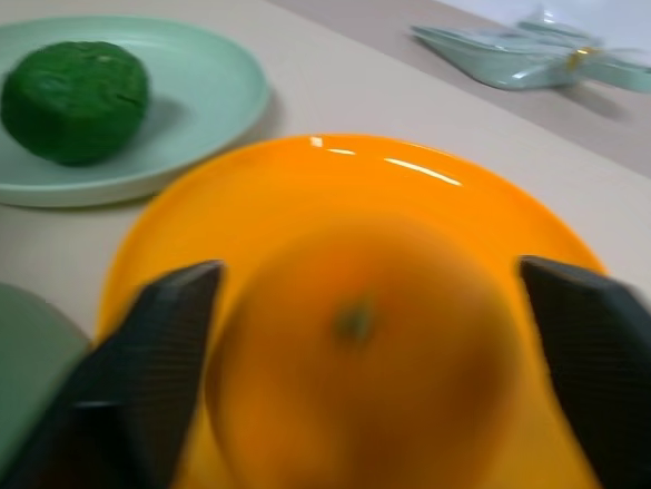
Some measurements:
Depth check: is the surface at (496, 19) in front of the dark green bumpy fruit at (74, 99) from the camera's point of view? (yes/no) No
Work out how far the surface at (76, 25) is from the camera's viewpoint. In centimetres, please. About 29.7 cm
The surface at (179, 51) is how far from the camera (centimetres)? About 29.9 cm
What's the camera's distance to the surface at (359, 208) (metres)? About 0.214 m
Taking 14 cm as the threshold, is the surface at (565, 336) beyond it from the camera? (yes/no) No
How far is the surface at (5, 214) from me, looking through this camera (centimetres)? About 18.9 cm
